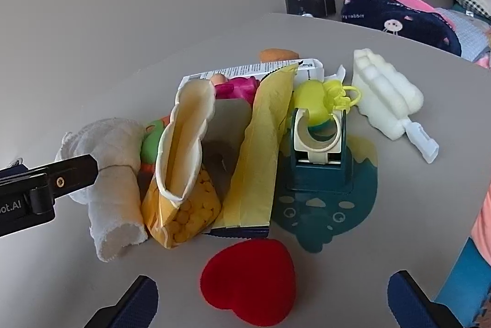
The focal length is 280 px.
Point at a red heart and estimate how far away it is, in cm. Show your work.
Location: (248, 286)
Opposite edges: (211, 257), (296, 297)
Apparent size = √((296 − 211)² + (297 − 257)²) = 94 px
True size ≈ 4.6 cm
Depth = focal length × true size ÷ apparent size = 280 × 4.6 ÷ 94 = 13.7 cm
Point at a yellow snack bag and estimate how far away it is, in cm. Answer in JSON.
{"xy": [258, 155], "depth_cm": 17.5}
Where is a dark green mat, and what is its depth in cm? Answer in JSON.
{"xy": [331, 206], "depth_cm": 17.5}
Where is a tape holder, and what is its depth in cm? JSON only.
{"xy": [320, 150], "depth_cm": 15.8}
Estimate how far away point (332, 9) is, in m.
0.603
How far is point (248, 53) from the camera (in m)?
0.356
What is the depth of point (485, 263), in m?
0.799
